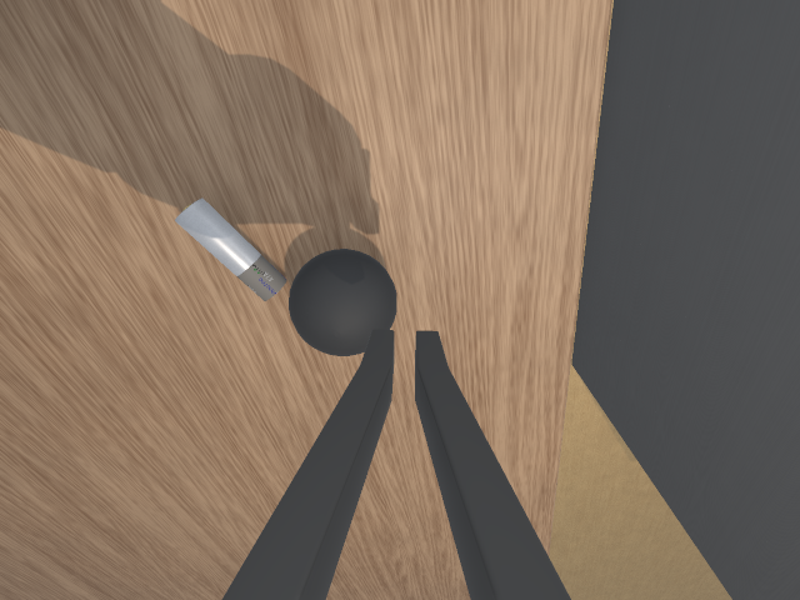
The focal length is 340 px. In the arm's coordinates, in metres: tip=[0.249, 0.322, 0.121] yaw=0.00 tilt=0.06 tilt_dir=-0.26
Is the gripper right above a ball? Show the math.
Ball: at (341, 301)
Going straight down, the gripper lands at: (398, 245)
Gap right in the image ≈ -0.031 m
Gap up in the image ≈ -0.007 m
Image right, in the arm's axes = (cos(yaw), sin(yaw)) = (cos(0.00), sin(0.00)) = (1.000, 0.000)
Image up, in the arm's axes = (-sin(yaw), cos(yaw)) = (0.000, 1.000)
Move = gap right × image right + gap up × image up = -0.031 × (1.000, 0.000) + (-0.007) × (0.000, 1.000) = (-0.031, -0.007) m
Target = tip + move = (0.249, 0.322) + (-0.031, -0.007) = (0.218, 0.315) m
Distance to move = √((-0.031)² + (-0.007)²) = 0.032 m
Lined up (within 0.02 m)? 0.032 ≥ 0.02, so no
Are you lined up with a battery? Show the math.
Battery: at (230, 249)
Going straight down, the gripper lands at: (398, 245)
Gap right in the image ≈ -0.103 m
Gap up in the image ≈ 0.006 m
Image right, in the arm's axes = (cos(yaw), sin(yaw)) = (cos(0.00), sin(0.00)) = (1.000, 0.000)
Image up, in the arm's axes = (-sin(yaw), cos(yaw)) = (0.000, 1.000)
Move = gap right × image right + gap up × image up = -0.103 × (1.000, 0.000) + 0.006 × (0.000, 1.000) = (-0.103, 0.006) m
Target = tip + move = (0.249, 0.322) + (-0.103, 0.006) = (0.146, 0.328) m
Distance to move = √((-0.103)² + 0.006²) = 0.103 m
Lined up (within 0.02 m)? 0.103 ≥ 0.02, so no
